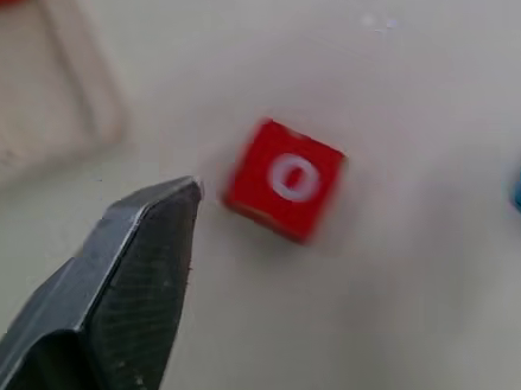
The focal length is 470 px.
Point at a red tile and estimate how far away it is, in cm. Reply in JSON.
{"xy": [288, 171], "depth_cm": 14.2}
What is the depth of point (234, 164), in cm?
15.1
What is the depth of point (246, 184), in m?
0.139
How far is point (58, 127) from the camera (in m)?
0.151
